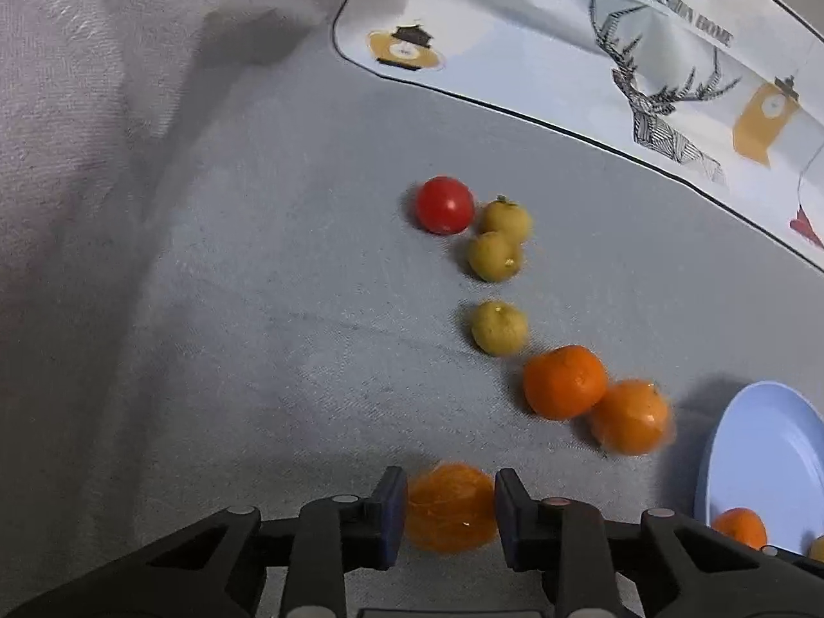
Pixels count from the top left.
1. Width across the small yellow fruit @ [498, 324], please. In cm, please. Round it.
3 cm or so.
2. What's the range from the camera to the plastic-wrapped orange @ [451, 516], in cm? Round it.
14 cm, roughly.
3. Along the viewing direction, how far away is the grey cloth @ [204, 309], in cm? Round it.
About 19 cm.
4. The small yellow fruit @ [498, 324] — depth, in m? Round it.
Roughly 0.22 m.
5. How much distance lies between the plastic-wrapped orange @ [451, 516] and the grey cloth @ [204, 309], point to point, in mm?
Estimated: 137 mm.
